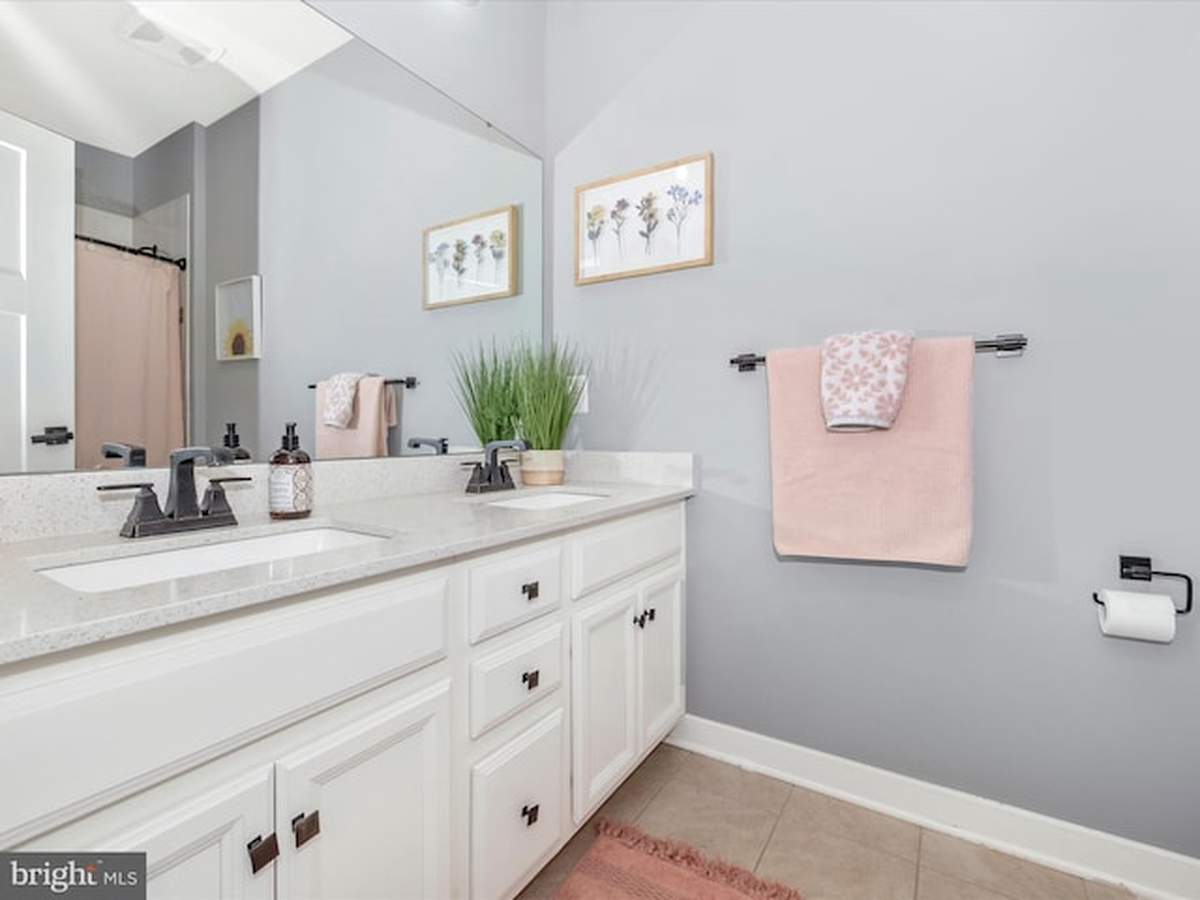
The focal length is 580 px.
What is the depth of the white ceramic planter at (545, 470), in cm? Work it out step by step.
Opposite edges: (520, 467), (565, 467)
Real size ≈ 13.9 cm
Apparent size = 565 - 520 = 45 px
Depth = focal length * real size / apparent size = 580 * 13.9 / 45 = 179.2 cm
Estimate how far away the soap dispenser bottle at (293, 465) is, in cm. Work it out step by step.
Opposite edges: (290, 422), (290, 519)
Real size ≈ 19.5 cm
Apparent size = 519 - 422 = 97 px
Depth = focal length * real size / apparent size = 580 * 19.5 / 97 = 116.6 cm
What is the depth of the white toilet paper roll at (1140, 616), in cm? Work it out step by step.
Opposite edges: (1098, 612), (1176, 620)
Real size ≈ 16.2 cm
Apparent size = sqrt((1176 - 1098)^2 + (620 - 612)^2) = 78 px
Depth = focal length * real size / apparent size = 580 * 16.2 / 78 = 120.5 cm
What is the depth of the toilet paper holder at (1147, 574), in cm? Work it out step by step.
Opposite edges: (1118, 557), (1193, 604)
Real size ≈ 19.1 cm
Apparent size = sqrt((1193 - 1118)^2 + (604 - 557)^2) = 89 px
Depth = focal length * real size / apparent size = 580 * 19.1 / 89 = 124.5 cm
